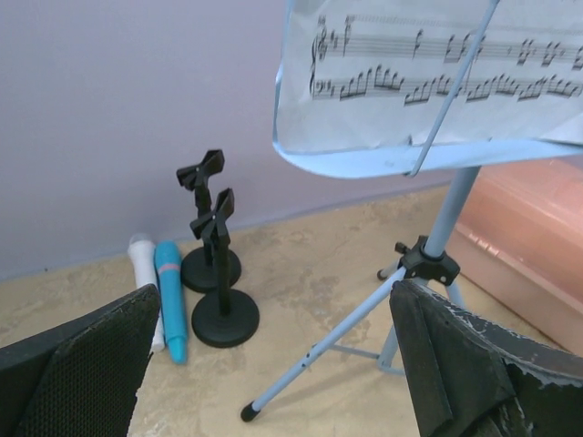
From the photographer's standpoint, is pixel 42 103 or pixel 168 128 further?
pixel 168 128

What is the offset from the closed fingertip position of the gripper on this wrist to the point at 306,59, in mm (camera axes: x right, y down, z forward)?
(10, -95, 21)

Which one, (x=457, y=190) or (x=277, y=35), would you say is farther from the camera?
(x=277, y=35)

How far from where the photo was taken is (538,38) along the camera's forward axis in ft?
0.69

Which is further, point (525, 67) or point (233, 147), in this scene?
point (233, 147)

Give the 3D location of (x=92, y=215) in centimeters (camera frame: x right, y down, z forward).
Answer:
(-34.9, -0.5, 69.3)

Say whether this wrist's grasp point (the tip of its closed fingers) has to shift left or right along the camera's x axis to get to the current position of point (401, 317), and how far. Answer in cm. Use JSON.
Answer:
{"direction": "right", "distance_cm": 4.5}

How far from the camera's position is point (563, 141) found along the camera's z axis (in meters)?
0.24

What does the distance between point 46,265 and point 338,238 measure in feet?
1.82

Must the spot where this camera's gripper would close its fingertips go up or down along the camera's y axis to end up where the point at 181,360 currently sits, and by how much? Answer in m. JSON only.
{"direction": "down", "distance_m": 0.181}

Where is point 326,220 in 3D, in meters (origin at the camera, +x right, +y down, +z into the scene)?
(0.077, 0.005, 0.856)

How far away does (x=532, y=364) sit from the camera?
0.232ft

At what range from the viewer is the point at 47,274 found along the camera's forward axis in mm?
694

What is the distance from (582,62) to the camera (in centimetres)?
22.4

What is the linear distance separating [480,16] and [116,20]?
49.9 centimetres

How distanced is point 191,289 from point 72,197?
25.2 cm

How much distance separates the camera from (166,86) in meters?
0.61

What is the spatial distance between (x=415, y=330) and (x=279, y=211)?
73.0cm

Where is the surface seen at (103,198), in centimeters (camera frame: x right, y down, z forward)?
(-32.5, -3.4, 68.2)

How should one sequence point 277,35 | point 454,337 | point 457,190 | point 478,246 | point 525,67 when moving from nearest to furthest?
point 454,337 → point 525,67 → point 457,190 → point 277,35 → point 478,246

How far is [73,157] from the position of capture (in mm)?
620

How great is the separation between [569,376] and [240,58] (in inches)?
25.16

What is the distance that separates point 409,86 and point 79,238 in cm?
68.4

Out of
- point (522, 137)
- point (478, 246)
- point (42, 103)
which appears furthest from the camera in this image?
point (478, 246)

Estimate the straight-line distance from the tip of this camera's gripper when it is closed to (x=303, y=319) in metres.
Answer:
0.53

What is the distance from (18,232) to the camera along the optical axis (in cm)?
66.2

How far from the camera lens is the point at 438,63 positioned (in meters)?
0.20
